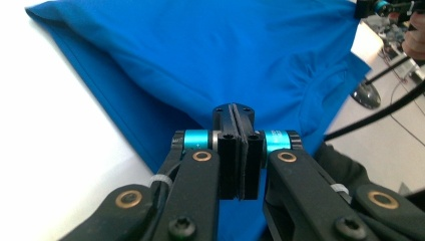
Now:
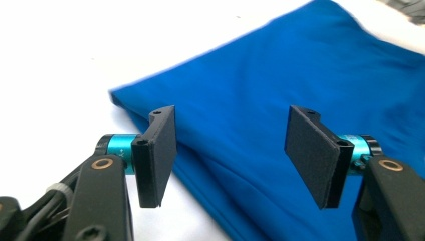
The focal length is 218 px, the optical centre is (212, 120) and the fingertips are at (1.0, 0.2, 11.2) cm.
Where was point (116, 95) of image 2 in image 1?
[37, 13]
